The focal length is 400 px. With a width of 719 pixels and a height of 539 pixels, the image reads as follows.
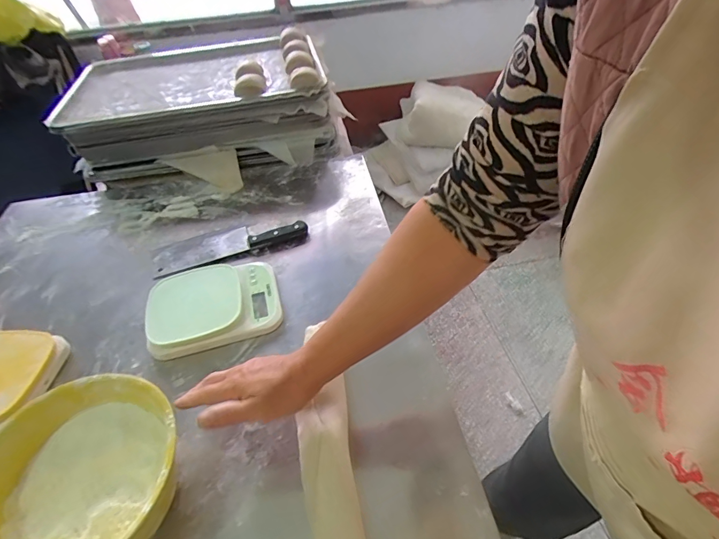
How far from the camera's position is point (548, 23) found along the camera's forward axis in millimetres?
219

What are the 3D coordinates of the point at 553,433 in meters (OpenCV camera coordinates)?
(0.301, 0.254, 0.625)

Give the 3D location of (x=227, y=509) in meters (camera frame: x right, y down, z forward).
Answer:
(-0.145, 0.264, 0.444)

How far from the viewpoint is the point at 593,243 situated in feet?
0.698

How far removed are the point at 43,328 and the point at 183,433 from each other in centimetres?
32.7

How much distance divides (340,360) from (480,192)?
0.690 ft

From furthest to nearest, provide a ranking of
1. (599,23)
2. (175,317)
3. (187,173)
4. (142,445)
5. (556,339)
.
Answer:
(556,339), (187,173), (175,317), (142,445), (599,23)

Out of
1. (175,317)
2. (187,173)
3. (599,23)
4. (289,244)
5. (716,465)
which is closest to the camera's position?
(716,465)

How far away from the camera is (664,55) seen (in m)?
0.153

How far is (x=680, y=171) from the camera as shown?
164 millimetres

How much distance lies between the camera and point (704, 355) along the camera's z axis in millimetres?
156

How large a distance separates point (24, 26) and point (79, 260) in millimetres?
1687

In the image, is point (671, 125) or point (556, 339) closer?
point (671, 125)

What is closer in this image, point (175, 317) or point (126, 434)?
point (126, 434)

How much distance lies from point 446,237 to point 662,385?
0.199 meters

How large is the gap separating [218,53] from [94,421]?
1.000 metres

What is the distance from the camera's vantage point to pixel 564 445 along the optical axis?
0.602 metres

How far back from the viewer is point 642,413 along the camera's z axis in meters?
0.203

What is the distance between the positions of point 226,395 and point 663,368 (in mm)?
372

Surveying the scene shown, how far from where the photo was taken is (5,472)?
0.427 meters

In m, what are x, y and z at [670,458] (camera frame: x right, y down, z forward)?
(0.142, 0.086, 0.184)

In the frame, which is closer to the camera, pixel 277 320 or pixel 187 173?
pixel 277 320

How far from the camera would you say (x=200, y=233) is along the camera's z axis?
787mm
